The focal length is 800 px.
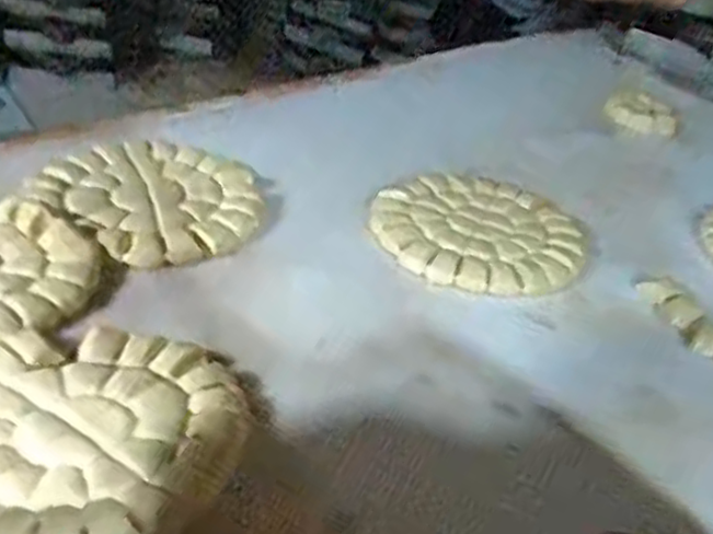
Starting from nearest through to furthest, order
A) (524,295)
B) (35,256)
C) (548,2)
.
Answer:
(35,256) < (524,295) < (548,2)

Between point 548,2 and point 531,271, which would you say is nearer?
point 531,271

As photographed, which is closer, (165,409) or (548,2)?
(165,409)

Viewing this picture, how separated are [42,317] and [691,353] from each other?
76.2 centimetres

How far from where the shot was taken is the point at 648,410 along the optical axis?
42.38 inches

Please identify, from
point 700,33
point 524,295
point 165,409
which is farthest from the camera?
point 700,33

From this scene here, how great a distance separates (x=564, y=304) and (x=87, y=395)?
0.580m

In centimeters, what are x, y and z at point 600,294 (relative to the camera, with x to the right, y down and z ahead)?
(31.5, 3.6, 102.2)

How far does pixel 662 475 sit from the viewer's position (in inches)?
46.51

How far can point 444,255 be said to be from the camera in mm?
1021

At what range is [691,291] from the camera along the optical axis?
1034 millimetres

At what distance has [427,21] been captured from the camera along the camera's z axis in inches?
88.61

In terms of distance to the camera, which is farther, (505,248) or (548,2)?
(548,2)

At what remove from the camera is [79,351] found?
2.600ft

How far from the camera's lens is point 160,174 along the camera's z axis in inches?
42.74

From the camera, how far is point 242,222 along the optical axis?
103.3cm

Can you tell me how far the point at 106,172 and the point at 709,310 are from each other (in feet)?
2.674

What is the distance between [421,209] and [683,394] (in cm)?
42.9

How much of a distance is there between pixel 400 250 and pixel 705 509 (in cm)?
65.4

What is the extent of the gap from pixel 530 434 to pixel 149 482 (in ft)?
1.288

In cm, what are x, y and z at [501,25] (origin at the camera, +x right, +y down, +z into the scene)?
(35.9, -60.0, 197.6)

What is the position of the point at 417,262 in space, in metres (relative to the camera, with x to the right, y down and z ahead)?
(0.079, -0.006, 1.028)

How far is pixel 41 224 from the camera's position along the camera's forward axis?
3.102 ft
